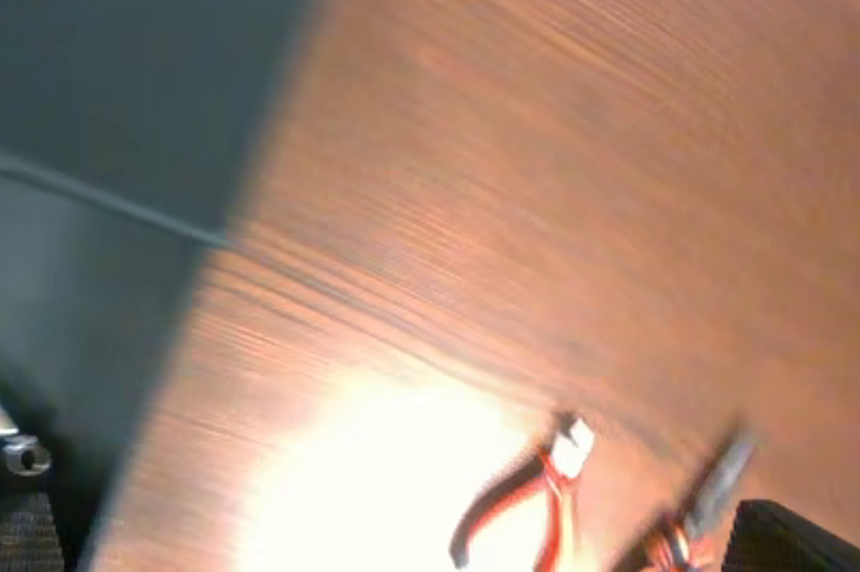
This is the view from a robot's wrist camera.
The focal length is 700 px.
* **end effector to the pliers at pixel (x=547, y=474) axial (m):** 0.248
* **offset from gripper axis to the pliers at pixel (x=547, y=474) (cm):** right 8.9, then down 20.0
